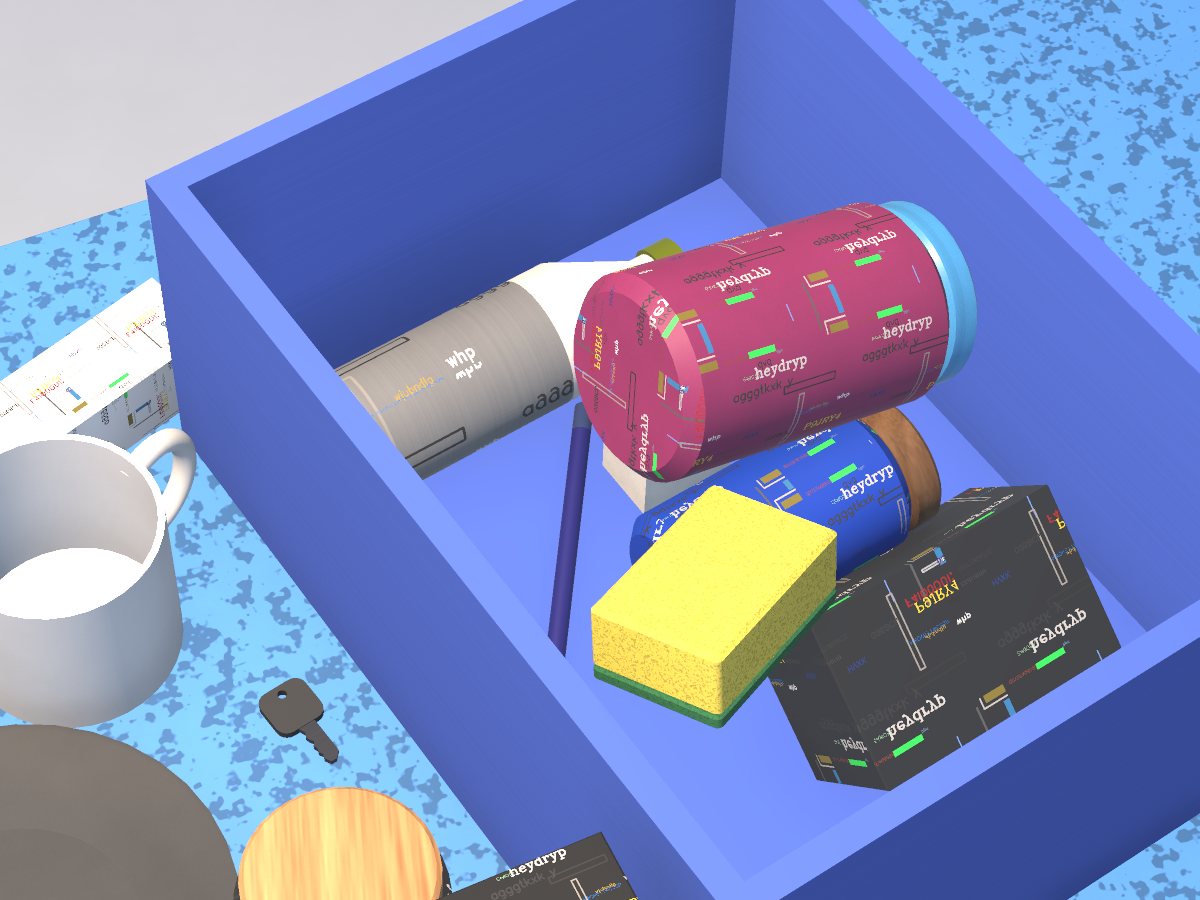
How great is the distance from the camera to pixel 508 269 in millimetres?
1381

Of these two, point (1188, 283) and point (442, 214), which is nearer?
point (442, 214)

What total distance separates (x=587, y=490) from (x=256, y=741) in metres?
0.187

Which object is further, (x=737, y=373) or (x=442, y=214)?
(x=442, y=214)

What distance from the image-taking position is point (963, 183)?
1.244 metres

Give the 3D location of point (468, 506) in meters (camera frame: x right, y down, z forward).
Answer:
(-0.058, 0.025, 1.318)

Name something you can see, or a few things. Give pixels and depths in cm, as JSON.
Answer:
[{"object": "jar", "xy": [772, 336], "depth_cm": 112.8}, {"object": "sponge", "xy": [714, 606], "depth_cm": 109.3}]

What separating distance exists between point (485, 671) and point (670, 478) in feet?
0.335

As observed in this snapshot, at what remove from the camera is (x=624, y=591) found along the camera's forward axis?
1102mm

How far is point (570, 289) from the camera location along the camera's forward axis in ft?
4.312

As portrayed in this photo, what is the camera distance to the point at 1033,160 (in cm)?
145.0

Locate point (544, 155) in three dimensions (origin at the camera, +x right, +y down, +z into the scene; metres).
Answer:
(-0.025, -0.130, 1.335)

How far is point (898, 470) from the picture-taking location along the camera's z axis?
1.204m

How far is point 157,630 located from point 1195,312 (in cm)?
50.4

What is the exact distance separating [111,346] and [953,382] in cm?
37.1

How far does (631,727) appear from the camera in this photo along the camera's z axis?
1.253 metres

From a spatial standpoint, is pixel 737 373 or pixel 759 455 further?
pixel 759 455

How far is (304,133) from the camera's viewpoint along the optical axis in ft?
4.014
